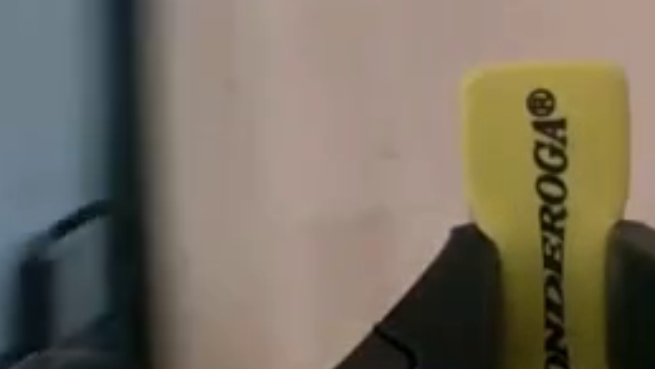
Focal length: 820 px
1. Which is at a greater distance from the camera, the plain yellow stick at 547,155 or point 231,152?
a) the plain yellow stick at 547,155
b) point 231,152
b
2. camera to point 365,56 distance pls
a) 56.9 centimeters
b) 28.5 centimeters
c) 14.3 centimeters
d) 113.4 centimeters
b
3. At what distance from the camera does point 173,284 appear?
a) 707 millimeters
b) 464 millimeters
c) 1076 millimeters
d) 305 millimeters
d
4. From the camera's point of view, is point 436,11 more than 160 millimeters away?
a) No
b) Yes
b
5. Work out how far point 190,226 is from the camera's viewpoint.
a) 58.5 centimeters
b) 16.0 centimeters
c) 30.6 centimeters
c
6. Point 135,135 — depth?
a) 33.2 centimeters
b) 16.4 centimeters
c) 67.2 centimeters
a
